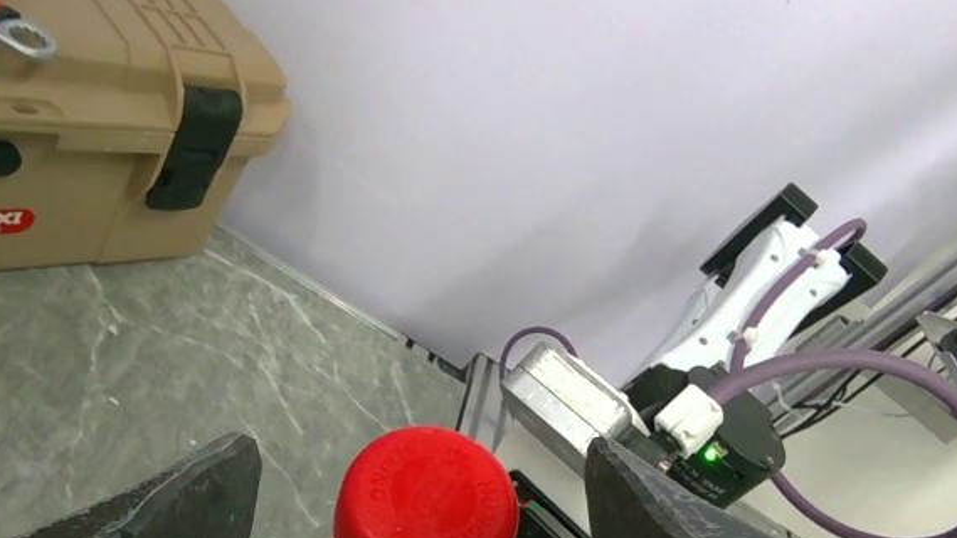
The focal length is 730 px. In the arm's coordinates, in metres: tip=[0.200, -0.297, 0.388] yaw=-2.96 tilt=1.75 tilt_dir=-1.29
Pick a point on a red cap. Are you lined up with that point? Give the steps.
Red cap: at (428, 506)
Going straight down, the gripper lands: below the image
Error right in the image ≈ -0.002 m
Error up in the image ≈ -0.021 m (measured in the arm's xy plane; from this camera angle, the point appears above the landing spot)
Image right, in the arm's axes = (cos(yaw), sin(yaw)) = (cos(-2.96), sin(-2.96)) = (-0.984, -0.181)
Image up, in the arm's axes = (-sin(yaw), cos(yaw)) = (0.181, -0.984)
Move = error right × image right + error up × image up = -0.002 × (-0.984, -0.181) + (-0.021) × (0.181, -0.984) = (-0.002, 0.021) m
Goal = tip + move = (0.200, -0.297) + (-0.002, 0.021) = (0.198, -0.276) m
Distance to move = √((-0.002)² + 0.021²) = 0.021 m
Lined up (within 0.02 m)? 0.021 ≥ 0.02, so no
